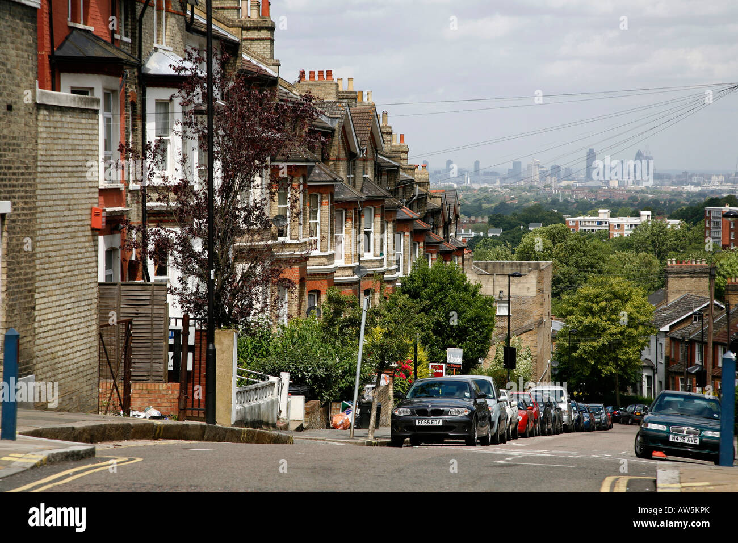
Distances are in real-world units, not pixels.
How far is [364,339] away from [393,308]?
1.83 m

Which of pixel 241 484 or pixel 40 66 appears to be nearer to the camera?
pixel 241 484

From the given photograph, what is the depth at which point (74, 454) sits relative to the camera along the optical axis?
10062 millimetres

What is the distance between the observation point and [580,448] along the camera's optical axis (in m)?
23.5

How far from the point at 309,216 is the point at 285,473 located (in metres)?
24.9

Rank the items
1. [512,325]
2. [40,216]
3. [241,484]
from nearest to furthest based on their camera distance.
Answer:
1. [241,484]
2. [40,216]
3. [512,325]

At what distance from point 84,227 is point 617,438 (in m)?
26.0

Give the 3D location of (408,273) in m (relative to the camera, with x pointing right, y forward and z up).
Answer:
(2.20, 48.44, -0.11)

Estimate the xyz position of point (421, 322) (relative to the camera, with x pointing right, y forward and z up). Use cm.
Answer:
(169, 2794, -165)

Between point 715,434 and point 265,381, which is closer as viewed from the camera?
point 715,434

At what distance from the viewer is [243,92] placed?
21422mm

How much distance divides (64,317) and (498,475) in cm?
896

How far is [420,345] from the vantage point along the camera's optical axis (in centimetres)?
3884

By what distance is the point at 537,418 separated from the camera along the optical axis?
2967cm

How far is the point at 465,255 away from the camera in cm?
6912

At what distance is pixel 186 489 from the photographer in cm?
855

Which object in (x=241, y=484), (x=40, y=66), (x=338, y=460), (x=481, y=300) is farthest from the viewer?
(x=481, y=300)

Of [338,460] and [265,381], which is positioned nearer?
[338,460]

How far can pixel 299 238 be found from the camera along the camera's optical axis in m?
32.6

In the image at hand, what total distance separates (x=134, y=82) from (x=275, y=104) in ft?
13.6

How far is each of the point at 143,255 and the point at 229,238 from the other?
7.29 feet

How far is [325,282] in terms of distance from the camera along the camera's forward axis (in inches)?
1394

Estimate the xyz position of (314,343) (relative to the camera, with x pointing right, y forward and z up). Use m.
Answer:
(-1.63, 25.73, -2.13)
